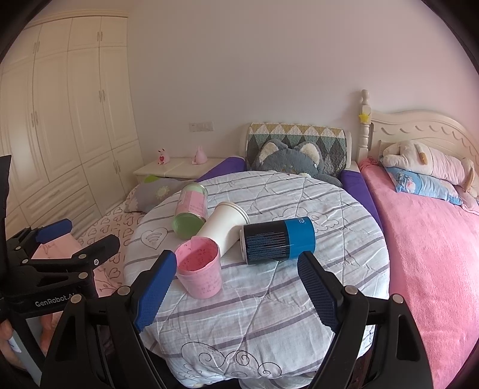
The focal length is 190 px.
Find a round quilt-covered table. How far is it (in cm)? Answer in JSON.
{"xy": [269, 329], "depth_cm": 18.5}
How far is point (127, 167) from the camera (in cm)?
184.9
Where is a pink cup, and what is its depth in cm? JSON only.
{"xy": [200, 271], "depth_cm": 20.5}
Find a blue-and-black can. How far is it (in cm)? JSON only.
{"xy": [278, 238], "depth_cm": 26.0}
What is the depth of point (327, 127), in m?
1.048
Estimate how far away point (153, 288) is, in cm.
7.9
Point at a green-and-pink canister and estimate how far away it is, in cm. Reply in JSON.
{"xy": [192, 211], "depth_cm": 32.8}
